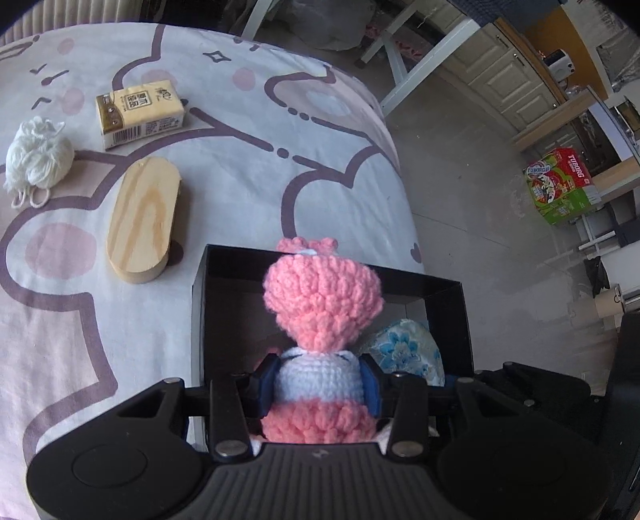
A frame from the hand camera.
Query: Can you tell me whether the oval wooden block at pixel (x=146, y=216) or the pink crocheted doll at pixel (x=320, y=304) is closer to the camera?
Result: pink crocheted doll
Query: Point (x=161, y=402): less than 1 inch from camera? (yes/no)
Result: No.
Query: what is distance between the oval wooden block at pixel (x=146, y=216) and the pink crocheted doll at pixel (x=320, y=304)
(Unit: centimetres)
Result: 13.4
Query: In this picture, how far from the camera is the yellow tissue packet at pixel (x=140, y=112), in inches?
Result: 7.1
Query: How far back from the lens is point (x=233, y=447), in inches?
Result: 2.4
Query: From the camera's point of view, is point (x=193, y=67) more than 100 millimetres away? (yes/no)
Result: Yes.
